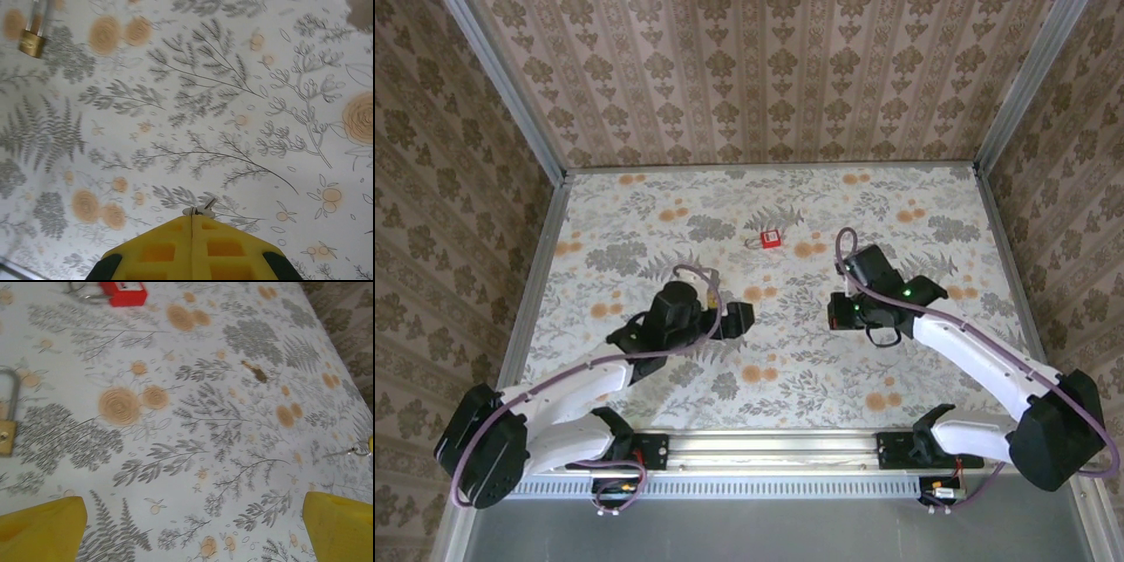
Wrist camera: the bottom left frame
Q: Up or down, and how much, to bring the fingers in line with the red padlock at column 124, row 292 in the wrist camera picture?
A: 3.7 in up
Q: What's the planar correction from the current tool axis to the brass padlock at column 6, row 422?
A: 5.3 in left / 0.0 in up
Q: How far forward of the tool tip is the red padlock at column 124, row 292, along the tool axis?
A: 9.0 in
Q: The red padlock at column 124, row 292 on the left side of the tool?
A: Yes
